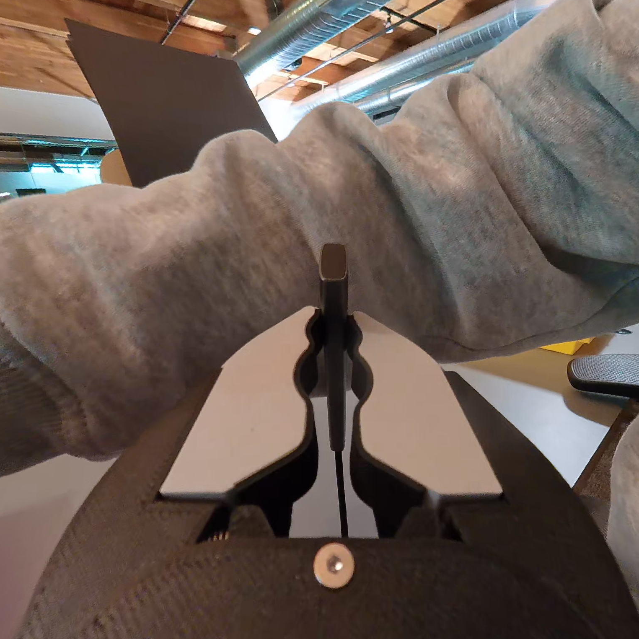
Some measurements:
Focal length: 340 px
Find the distance between the point at <249, 629> and the camera. Answer in centimeters. No need to be exact.
4 centimeters
The point at <444, 57> or the point at <389, 435>, farther from camera?
The point at <444, 57>
How far from the point at <389, 435> is the point at <249, 629> in centimeters? No need to be exact.
4 centimeters
the point at <531, 9> further from lens than the point at <627, 35>
Yes
In this image, which is closer: the point at <273, 471> or the point at <246, 101>?
The point at <273, 471>
